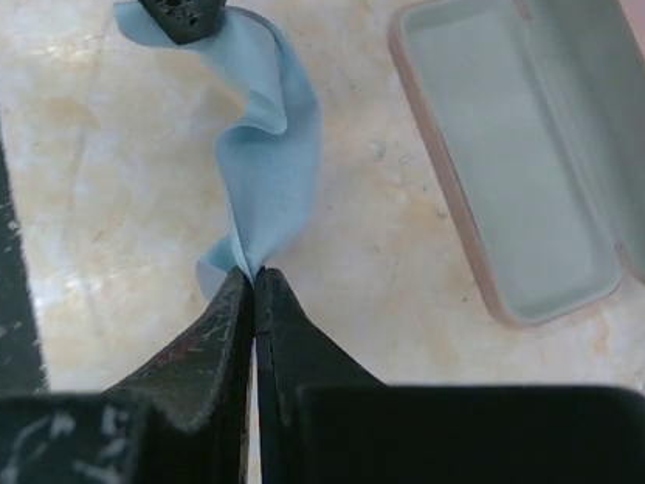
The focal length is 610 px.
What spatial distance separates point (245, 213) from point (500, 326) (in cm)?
18.8

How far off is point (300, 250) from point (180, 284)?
0.180 ft

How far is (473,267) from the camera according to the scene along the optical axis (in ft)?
0.968

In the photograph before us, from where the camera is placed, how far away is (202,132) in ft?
0.885

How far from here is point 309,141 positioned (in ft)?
0.523

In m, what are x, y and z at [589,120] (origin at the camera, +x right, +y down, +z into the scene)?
(0.128, -0.059, 0.299)

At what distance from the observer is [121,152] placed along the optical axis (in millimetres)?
259

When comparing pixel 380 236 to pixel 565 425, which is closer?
pixel 565 425

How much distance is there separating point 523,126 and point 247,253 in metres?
0.219

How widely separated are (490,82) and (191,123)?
15.4 cm

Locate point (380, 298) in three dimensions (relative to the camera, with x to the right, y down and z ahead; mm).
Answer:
(26, 25, 282)

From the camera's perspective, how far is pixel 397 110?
29.8 cm

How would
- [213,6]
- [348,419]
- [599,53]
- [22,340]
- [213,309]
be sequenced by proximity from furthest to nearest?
[599,53]
[22,340]
[213,6]
[213,309]
[348,419]

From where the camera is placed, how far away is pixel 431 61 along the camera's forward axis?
0.300m

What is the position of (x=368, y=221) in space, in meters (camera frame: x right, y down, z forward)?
(0.021, -0.010, 0.286)

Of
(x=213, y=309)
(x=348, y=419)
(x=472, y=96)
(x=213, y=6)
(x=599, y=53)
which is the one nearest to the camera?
(x=348, y=419)

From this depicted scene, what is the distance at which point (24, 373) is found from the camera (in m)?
0.241

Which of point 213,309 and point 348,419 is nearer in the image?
point 348,419

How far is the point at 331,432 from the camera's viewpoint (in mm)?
35

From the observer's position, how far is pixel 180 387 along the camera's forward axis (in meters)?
0.078

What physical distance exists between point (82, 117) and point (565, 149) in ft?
0.782

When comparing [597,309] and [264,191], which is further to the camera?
[597,309]

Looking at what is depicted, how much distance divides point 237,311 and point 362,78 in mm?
209
